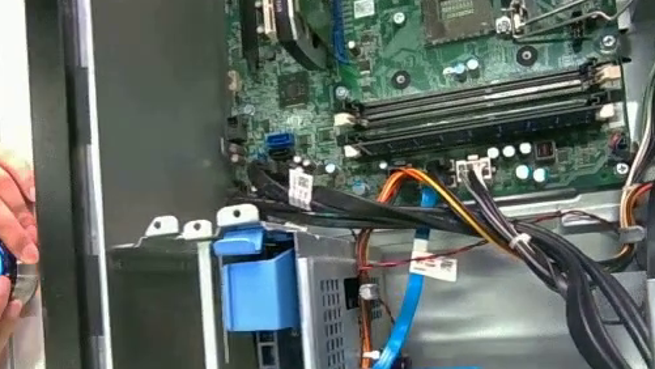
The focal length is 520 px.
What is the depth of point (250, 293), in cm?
19.6
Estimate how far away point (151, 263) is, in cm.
25.7
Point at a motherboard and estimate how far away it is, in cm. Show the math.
Position in the image: (385, 56)
Opposite edges: (229, 68), (620, 68)
Size in the image = 620 - 229 = 391 px
Actual size: about 24.3 cm
Depth = focal length * actual size / size in the image = 520 * 24.3 / 391 = 32.3 cm
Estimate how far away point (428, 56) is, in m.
0.318
